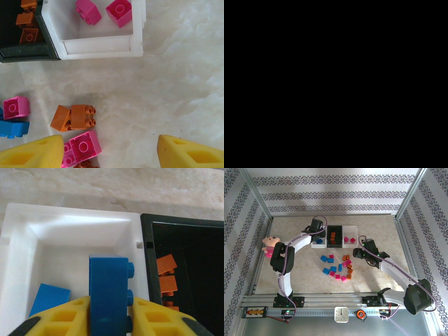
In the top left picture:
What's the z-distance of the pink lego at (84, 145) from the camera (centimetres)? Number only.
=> 19.6
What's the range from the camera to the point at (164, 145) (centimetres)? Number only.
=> 8.3
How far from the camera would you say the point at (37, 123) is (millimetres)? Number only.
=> 245
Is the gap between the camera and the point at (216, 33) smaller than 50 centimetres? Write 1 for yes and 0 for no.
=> 1
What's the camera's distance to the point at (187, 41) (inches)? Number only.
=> 8.3
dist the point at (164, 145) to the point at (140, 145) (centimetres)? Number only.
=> 12.5
